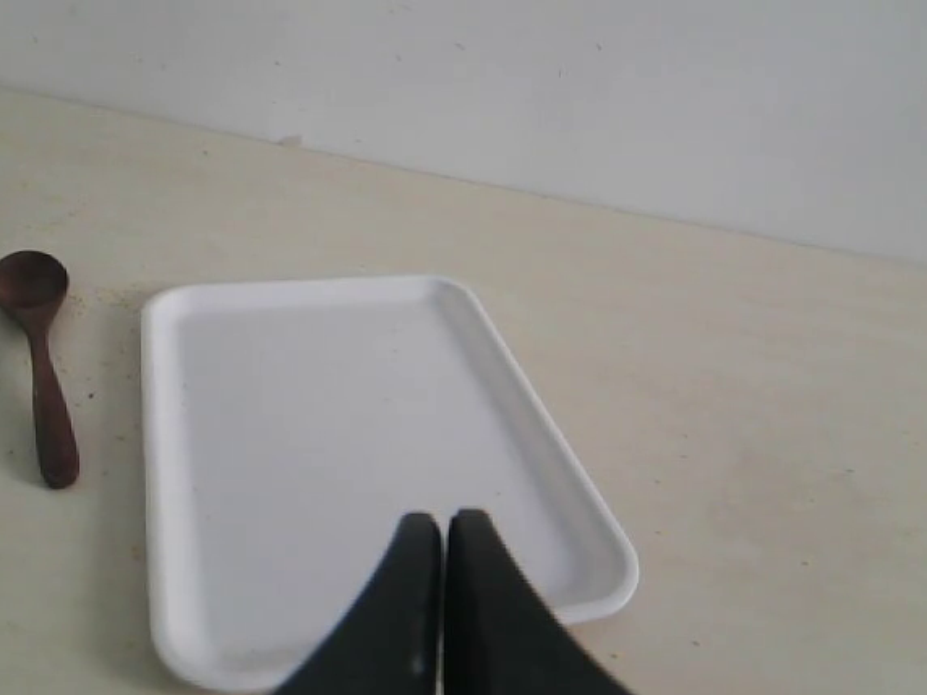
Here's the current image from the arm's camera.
To keep a napkin apart from the tray at pixel [318, 409], which side of the photo, left or right, should it be placed on?
Answer: Right.
Which way should the tray at pixel [318, 409] slide to reach the farther side edge of the photo, right or left?
Answer: Right.
